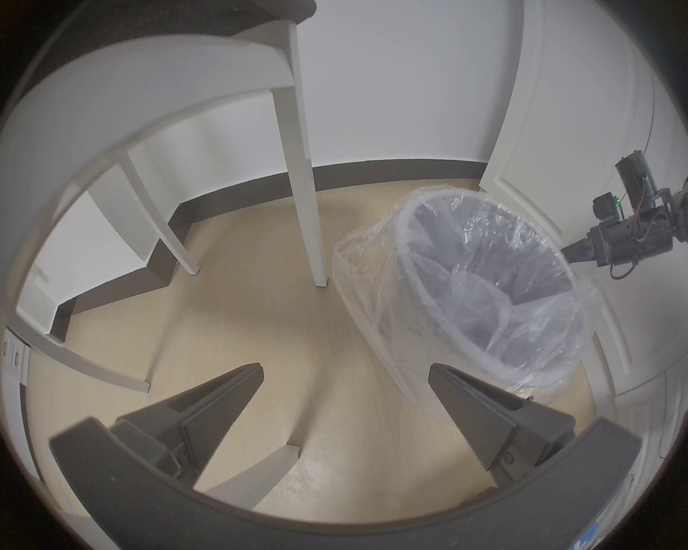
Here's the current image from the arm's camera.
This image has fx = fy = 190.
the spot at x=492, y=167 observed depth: 451 mm
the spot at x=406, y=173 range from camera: 664 mm
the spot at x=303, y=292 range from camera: 404 mm
